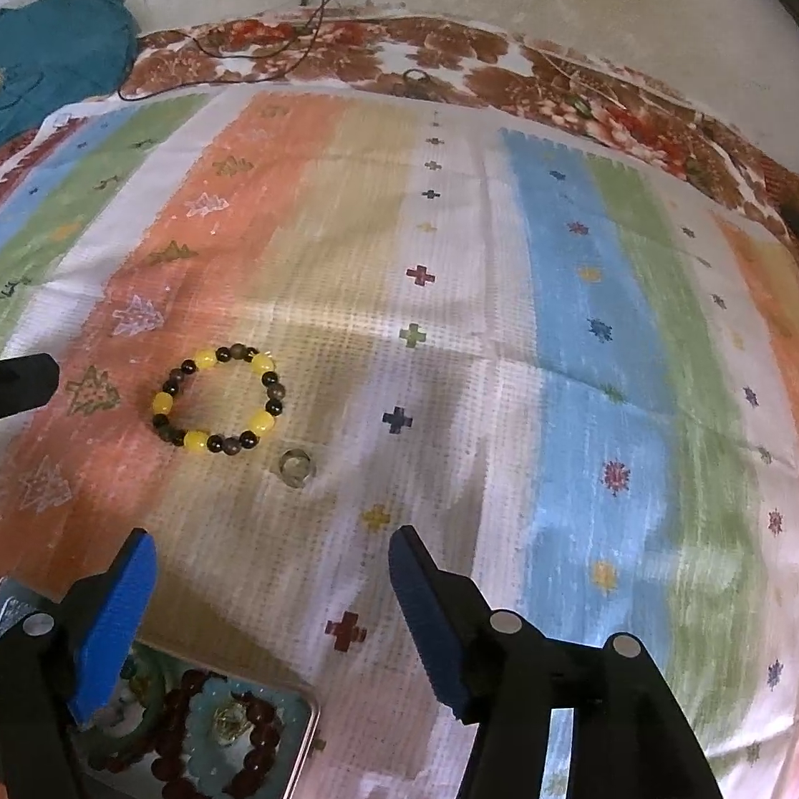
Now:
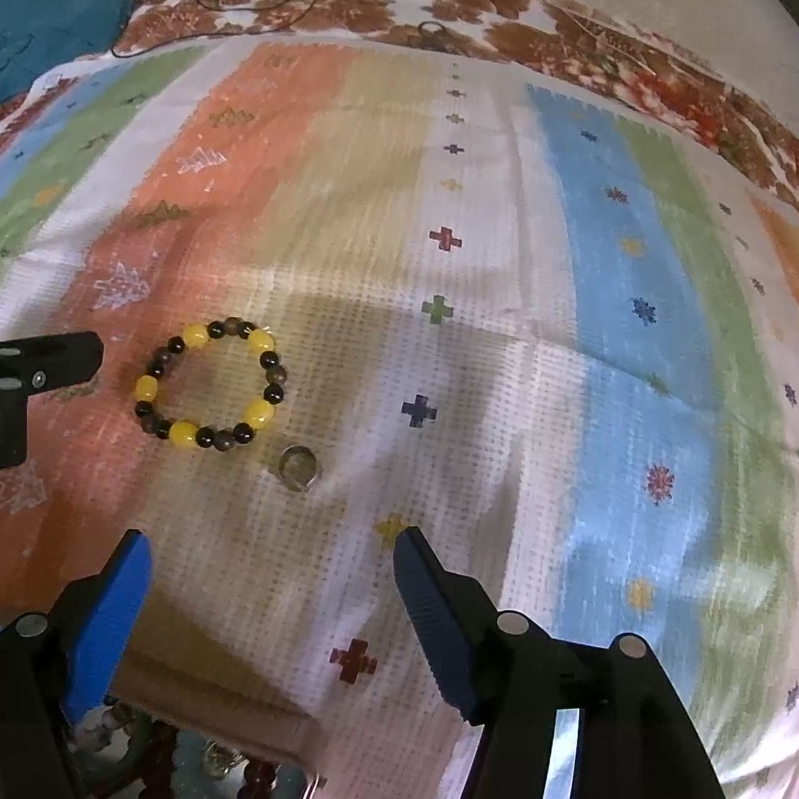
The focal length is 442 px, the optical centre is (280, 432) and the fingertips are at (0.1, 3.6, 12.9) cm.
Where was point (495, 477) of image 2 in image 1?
[463, 473]
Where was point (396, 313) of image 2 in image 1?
[377, 339]
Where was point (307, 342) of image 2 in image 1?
[301, 364]
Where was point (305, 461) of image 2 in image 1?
[301, 462]
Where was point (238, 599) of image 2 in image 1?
[244, 580]
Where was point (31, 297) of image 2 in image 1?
[54, 323]
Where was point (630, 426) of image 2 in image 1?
[586, 428]
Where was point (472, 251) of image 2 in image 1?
[443, 285]
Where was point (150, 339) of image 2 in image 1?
[165, 362]
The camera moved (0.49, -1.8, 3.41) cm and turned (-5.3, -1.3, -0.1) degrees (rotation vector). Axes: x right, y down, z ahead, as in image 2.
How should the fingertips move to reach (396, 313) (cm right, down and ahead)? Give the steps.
Match in image 1: (377, 339)
Lens distortion: too large to triangulate
Estimated depth ≈ 20.7 cm
Right of the camera ≈ 5.7 cm
Down from the camera ≈ -5.9 cm
Offset = (right, down, depth) − fingertips = (5.7, -5.9, 20.7) − (0.1, 3.6, 12.9) = (5.6, -9.5, 7.8) cm
Between the fingers? no
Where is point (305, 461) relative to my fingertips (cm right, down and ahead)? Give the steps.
Match in image 1: (301, 462)
Lens distortion: small
Corrected for the turn = (301, 462) rotated by (5.3, 1.3, 0.1) degrees = (311, 421)
Disparity in y = 421 − 461 = -40 px
Pixels from centre = 421 − 432 = -11 px
Depth = (focal length × move down − pixels from centre × move ahead) / disparity = (442 × (-1.8) − (-11) × 3.41) / (-40) = (-795.6 − (-37.51)) / (-40) = -758.09 / (-40) = 19.0 cm
Right of the camera = (x − centre x) × depth / focal length = (305 − 280) × 19.0 / 442 = 1.1 cm
Down from the camera = (y − centre y) × depth / focal length = (461 − 432) × 19.0 / 442 = 1.2 cm
Offset = (right, down, depth) − fingertips = (1.1, 1.2, 19.0) − (0.1, 3.6, 12.9) = (1.0, -2.4, 6.1) cm
Between the fingers? no
